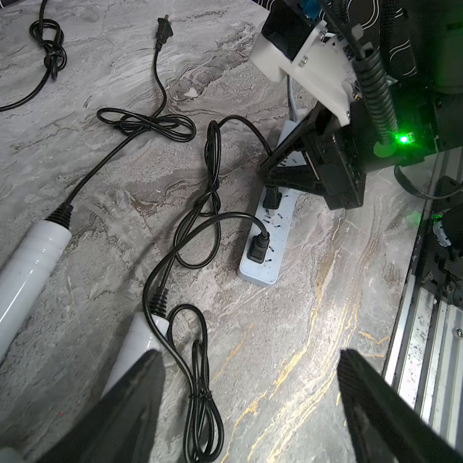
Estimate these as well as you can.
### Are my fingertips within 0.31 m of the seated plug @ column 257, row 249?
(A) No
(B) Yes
(B) Yes

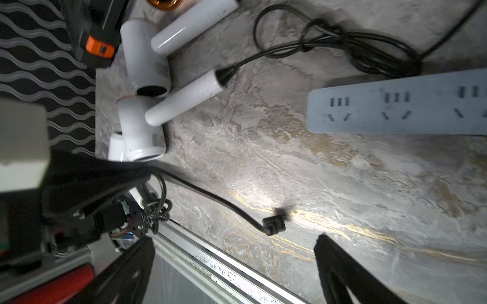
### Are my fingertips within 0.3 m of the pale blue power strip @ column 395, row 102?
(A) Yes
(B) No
(A) Yes

